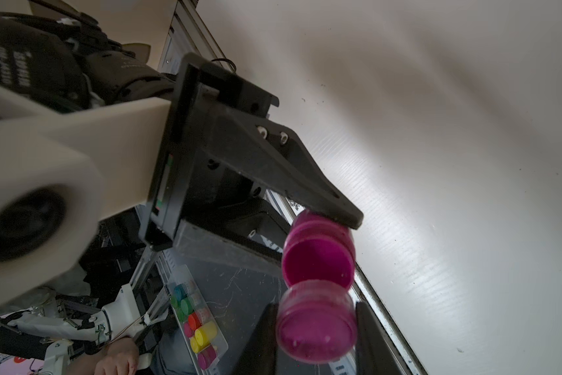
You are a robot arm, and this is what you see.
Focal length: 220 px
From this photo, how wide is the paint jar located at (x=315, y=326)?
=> 3.0 cm
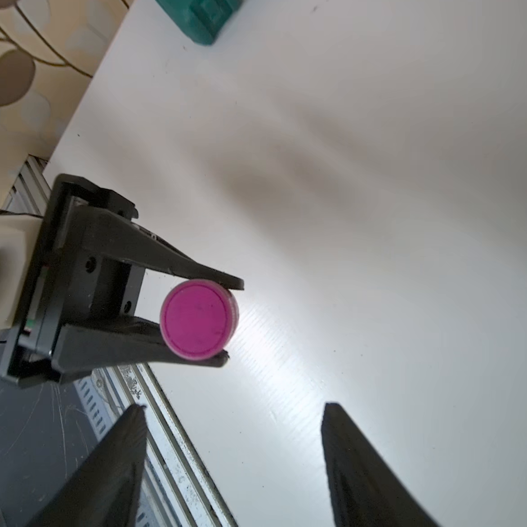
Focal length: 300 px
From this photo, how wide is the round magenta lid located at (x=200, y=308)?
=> 3.7 cm
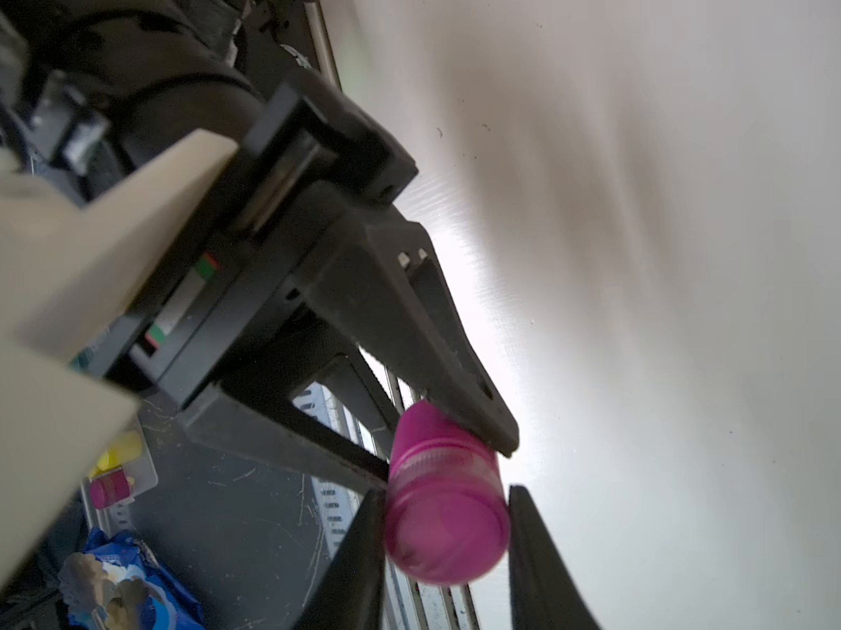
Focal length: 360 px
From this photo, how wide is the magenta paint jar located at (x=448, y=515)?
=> 2.9 cm
